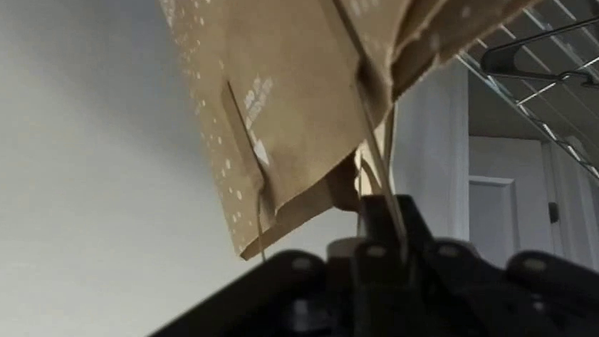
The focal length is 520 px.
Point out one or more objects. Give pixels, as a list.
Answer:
- black hanger (583, 77)
- bag (291, 69)

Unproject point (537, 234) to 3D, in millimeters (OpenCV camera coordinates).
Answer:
(775, 217, 1706)

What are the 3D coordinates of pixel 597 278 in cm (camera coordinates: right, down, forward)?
(6.7, 2.5, 11.6)

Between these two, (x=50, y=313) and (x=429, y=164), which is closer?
(x=50, y=313)

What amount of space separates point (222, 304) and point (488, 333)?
0.051m

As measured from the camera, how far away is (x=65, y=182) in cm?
44.6

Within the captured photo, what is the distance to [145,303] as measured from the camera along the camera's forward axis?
0.465 metres

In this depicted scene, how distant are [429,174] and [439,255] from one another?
0.828m

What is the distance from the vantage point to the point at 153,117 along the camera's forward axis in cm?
53.7

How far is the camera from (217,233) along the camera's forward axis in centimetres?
54.9

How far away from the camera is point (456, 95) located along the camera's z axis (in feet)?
3.800

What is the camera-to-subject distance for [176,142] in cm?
54.8

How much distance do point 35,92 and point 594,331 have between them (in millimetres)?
461

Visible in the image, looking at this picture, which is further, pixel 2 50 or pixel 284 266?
pixel 2 50

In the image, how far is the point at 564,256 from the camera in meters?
1.620

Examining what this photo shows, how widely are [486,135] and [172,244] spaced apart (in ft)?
6.492

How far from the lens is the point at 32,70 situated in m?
0.457

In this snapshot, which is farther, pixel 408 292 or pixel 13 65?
pixel 13 65
